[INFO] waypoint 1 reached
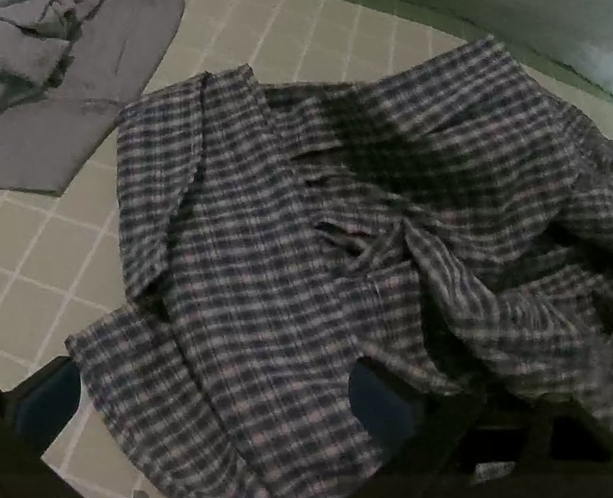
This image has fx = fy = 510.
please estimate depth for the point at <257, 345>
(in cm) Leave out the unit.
25.6
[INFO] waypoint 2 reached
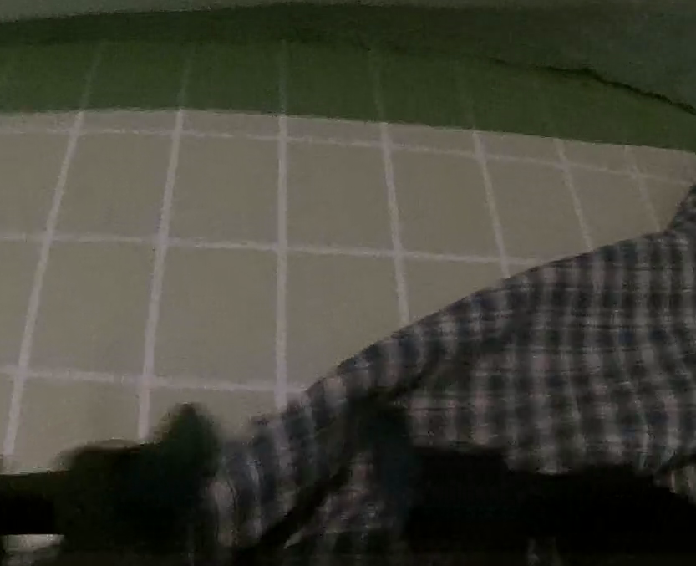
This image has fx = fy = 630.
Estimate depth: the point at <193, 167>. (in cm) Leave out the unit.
21.6
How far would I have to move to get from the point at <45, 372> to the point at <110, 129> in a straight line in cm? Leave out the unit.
9.7
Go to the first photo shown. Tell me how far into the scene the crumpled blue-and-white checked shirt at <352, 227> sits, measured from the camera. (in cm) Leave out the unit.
30.6
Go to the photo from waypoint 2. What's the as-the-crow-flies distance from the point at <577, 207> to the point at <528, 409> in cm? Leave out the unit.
10.4
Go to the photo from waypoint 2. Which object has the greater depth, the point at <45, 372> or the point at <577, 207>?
point at <577, 207>
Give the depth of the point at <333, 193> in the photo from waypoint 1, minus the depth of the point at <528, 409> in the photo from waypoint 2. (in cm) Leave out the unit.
15.3
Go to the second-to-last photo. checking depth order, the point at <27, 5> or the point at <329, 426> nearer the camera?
point at <329, 426>
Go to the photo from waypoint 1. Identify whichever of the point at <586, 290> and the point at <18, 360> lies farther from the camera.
point at <586, 290>
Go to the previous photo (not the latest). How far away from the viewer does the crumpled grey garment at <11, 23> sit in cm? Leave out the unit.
30.8
